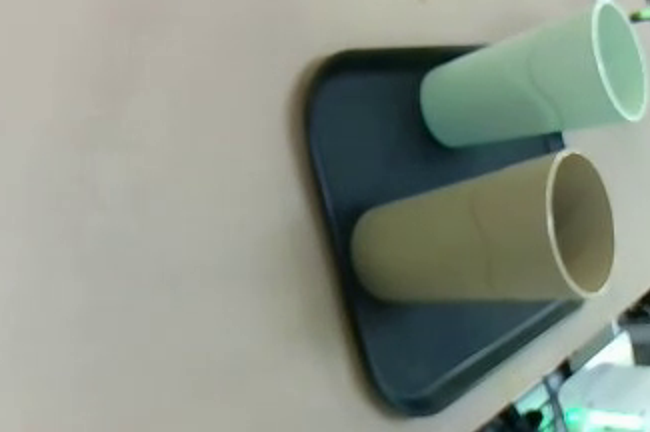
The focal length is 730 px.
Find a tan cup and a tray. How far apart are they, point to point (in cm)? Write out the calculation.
Tan cup: pixel (523, 233), depth ≈ 38.5 cm
Tray: pixel (373, 149), depth ≈ 51.4 cm
Offset in the image plane ≈ 10.7 cm
Depth offset = 51.4 − 38.5 = 12.9 cm
Total distance = √(offset in the image plane² + depth offset²) = √(10.7² + 12.9²) = 16.8 cm
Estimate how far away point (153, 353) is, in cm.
36.9
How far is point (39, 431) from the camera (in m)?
0.314
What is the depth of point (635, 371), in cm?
99.5
